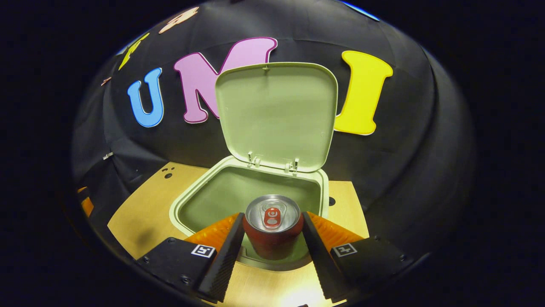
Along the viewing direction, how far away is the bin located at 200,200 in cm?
about 20.8 cm

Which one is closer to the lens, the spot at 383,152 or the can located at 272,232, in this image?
the can located at 272,232

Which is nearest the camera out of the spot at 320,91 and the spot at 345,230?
the spot at 345,230

